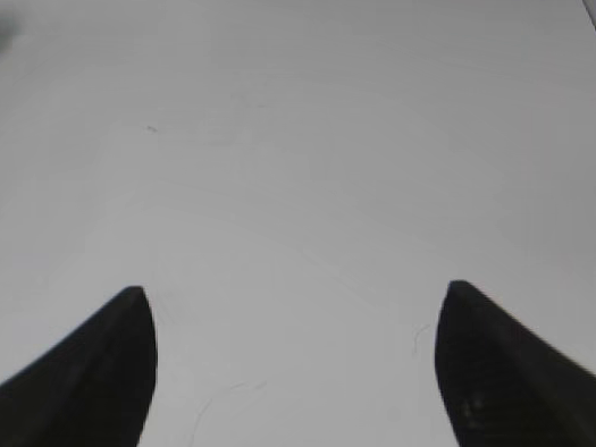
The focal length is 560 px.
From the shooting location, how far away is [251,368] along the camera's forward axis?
0.330m

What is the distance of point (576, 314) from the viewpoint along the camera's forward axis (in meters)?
0.356

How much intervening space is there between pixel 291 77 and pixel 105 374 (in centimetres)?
42.3

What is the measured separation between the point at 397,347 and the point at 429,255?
73 millimetres

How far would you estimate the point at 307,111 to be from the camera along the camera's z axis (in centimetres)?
46.2

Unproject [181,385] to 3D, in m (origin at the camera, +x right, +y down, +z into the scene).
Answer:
(-0.067, 0.093, 0.323)

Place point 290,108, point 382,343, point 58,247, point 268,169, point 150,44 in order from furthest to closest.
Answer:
point 150,44 → point 290,108 → point 268,169 → point 58,247 → point 382,343

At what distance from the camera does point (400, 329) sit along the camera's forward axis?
346 millimetres

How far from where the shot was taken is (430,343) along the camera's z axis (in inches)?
13.44

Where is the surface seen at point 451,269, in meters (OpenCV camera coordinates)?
(0.103, 0.031, 0.373)

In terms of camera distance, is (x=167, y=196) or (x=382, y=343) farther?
(x=167, y=196)

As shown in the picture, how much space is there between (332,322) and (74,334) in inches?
10.27

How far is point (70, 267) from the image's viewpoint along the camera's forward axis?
1.205 ft

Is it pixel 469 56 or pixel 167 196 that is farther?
pixel 469 56

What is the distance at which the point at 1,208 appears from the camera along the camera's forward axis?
0.394 m

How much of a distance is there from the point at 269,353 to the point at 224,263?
0.231 feet

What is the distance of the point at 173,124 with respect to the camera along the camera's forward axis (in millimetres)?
448

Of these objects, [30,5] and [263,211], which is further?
[30,5]

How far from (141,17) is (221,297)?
317mm

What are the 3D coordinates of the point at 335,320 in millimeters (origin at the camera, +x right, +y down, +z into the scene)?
(23, 61, 349)

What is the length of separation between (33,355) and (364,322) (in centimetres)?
19.7

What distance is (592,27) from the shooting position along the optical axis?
0.543 metres

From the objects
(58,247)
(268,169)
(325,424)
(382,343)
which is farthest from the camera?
(268,169)
